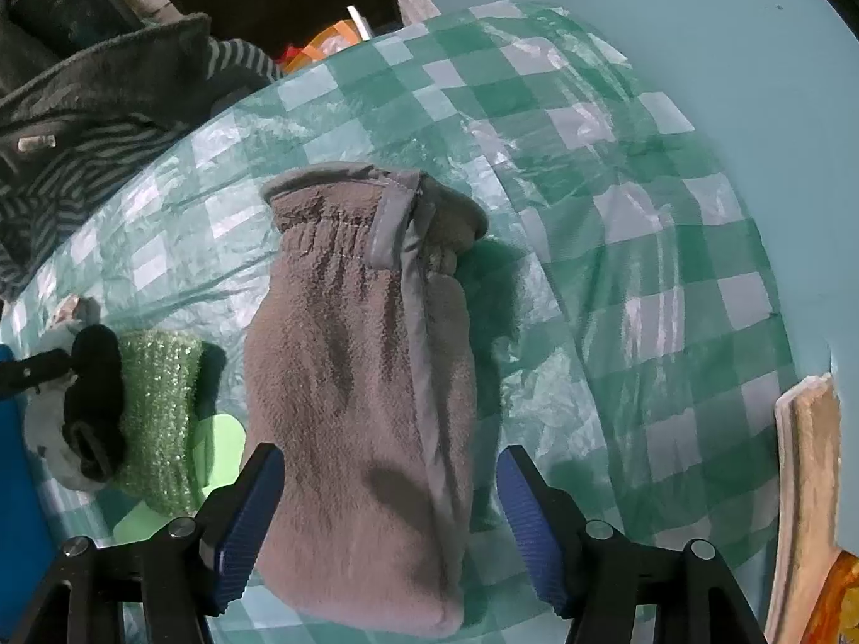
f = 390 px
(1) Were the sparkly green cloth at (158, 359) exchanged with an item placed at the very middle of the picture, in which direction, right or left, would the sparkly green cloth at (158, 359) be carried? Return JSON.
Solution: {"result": "right"}
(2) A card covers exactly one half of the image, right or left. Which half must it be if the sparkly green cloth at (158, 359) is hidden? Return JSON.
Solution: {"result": "left"}
